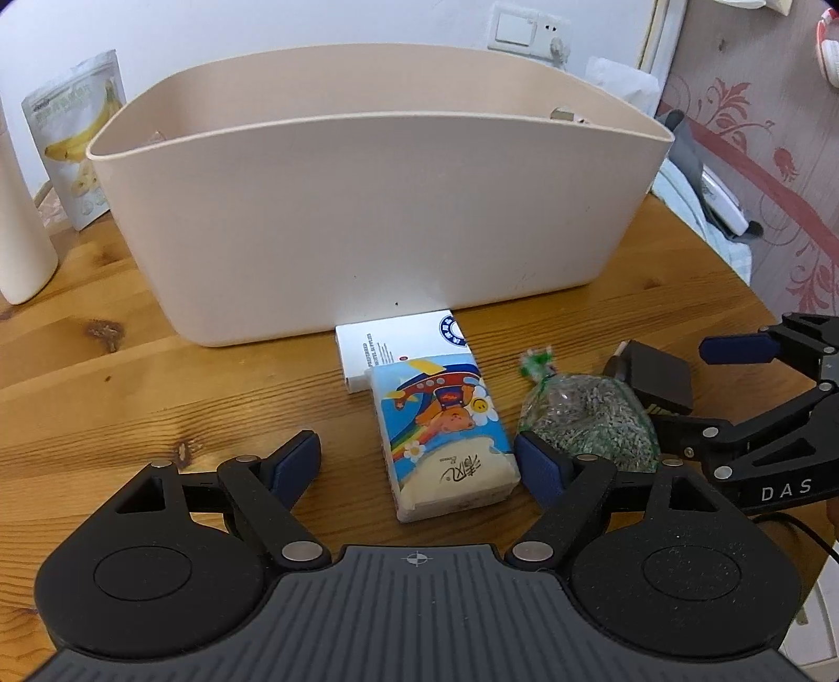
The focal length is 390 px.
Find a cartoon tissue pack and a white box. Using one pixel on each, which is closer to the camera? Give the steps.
Cartoon tissue pack: pixel (446, 436), depth ≈ 14.8 cm
White box: pixel (399, 336), depth ≈ 18.7 cm
Depths: 14.8 < 18.7
Closer to the camera: cartoon tissue pack
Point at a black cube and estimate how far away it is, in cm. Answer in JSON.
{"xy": [656, 378], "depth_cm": 16.3}
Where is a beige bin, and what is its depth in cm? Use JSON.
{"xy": [367, 210], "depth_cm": 13.7}
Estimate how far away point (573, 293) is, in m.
0.24
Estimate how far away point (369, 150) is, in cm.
11.6
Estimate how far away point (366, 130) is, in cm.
10.9
